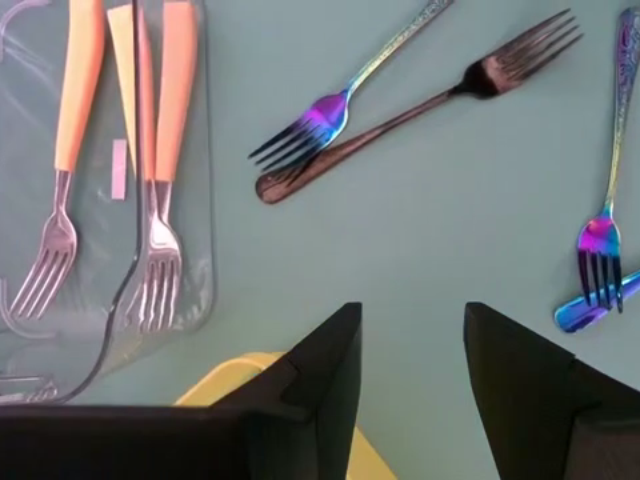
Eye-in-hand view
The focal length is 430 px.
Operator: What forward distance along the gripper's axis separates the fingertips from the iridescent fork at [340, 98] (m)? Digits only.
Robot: 0.180
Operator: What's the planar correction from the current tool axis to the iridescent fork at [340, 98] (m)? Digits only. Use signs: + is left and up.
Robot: 0.030, 0.049
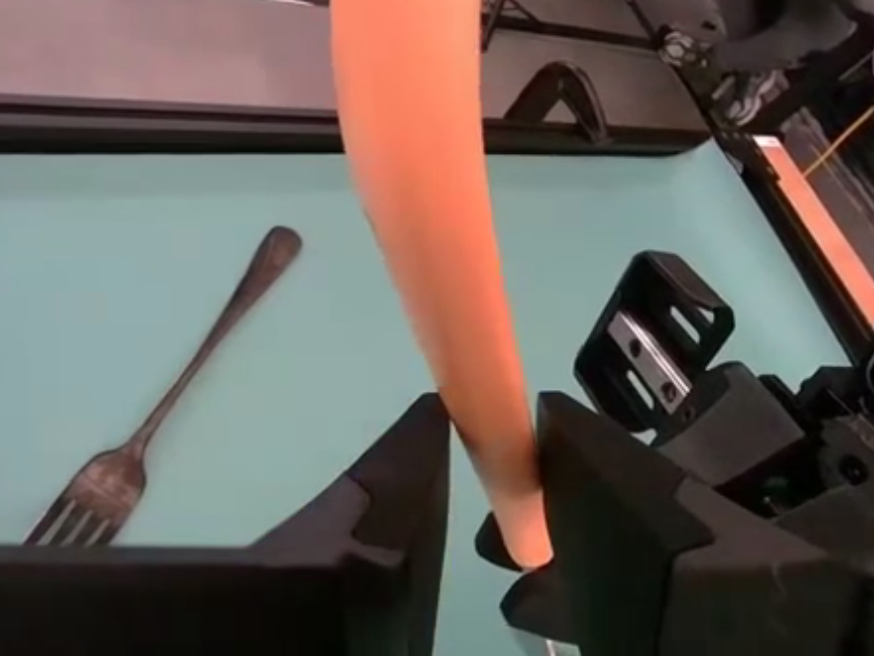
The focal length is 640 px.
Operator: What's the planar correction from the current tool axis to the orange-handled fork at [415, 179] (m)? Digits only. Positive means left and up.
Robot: 0.012, 0.044
